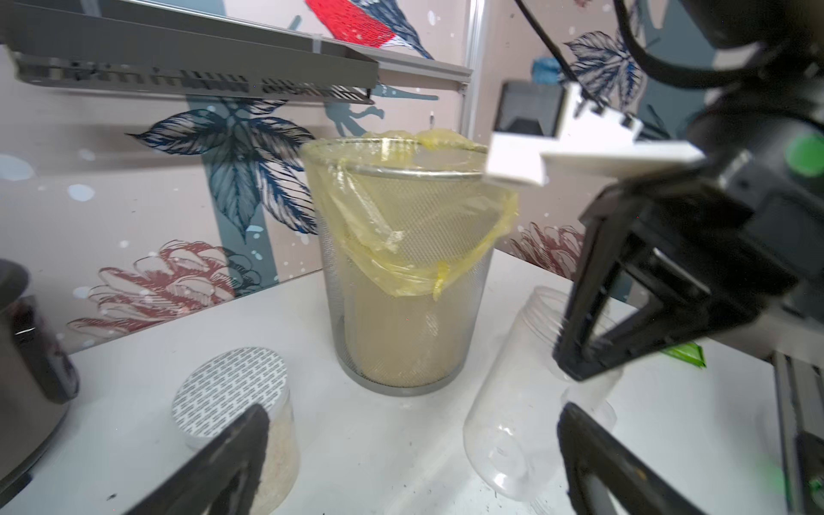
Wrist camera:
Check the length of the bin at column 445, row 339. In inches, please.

I make the bin at column 445, row 339 about 14.0 inches.

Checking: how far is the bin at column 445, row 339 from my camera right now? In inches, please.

Somewhere near 14.1 inches.

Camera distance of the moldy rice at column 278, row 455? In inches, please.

Around 10.1 inches.

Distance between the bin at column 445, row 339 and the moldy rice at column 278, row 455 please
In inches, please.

Straight line: 7.9 inches.

